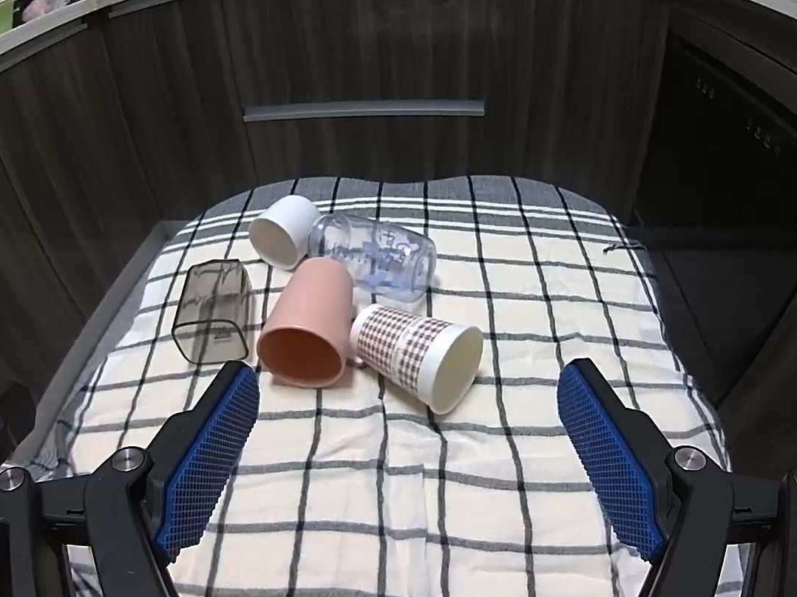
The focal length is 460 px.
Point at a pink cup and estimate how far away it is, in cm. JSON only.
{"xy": [304, 323], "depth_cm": 34.4}
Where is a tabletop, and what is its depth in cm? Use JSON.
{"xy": [401, 550], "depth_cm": 26.2}
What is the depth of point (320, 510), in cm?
28.7
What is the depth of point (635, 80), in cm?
91.3
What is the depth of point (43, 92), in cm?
76.1
